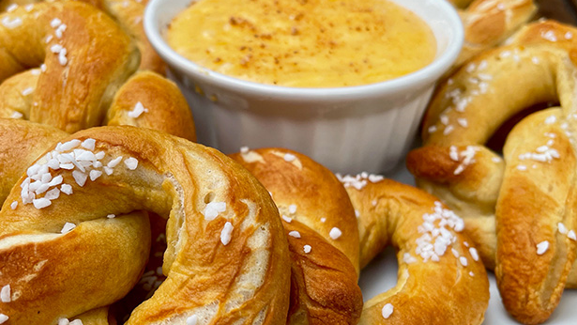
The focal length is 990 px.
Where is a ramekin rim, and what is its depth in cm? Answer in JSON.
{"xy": [304, 93], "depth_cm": 27.9}
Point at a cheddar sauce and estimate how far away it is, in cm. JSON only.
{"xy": [301, 34], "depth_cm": 30.7}
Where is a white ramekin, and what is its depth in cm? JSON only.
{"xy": [307, 111], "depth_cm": 28.8}
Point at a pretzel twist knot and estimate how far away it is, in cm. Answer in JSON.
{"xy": [383, 320], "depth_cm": 24.6}
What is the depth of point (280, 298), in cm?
22.1
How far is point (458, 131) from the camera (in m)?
0.298
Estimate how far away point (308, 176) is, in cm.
26.3
